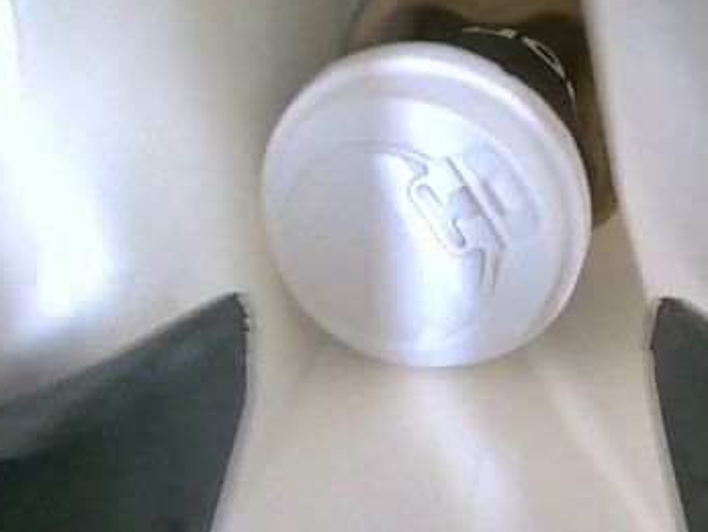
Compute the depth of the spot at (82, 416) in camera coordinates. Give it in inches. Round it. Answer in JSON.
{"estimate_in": 4}
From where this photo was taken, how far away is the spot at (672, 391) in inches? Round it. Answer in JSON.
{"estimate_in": 5}
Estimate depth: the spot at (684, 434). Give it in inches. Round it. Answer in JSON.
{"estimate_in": 5}
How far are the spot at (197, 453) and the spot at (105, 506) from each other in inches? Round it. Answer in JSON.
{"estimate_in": 1}
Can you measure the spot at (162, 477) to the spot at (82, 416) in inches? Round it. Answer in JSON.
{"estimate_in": 1}
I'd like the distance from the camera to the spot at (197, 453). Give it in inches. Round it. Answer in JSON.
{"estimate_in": 5}
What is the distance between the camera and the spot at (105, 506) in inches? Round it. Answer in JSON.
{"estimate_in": 4}
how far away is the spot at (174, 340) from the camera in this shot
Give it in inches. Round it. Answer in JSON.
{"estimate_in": 5}
